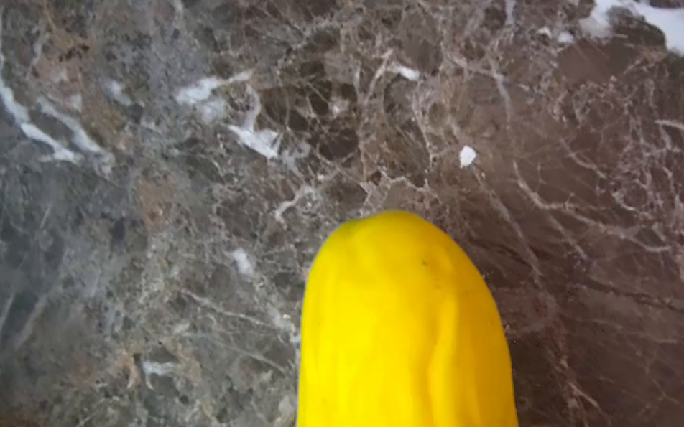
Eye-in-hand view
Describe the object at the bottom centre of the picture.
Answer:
a yellow, fruit-like object with a rounded end
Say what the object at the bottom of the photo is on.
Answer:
a brown and grey marbled surface
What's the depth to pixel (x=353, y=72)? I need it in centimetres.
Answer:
18.4 centimetres
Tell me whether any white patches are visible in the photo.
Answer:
yes
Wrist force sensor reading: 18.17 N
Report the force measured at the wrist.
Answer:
18.17 N
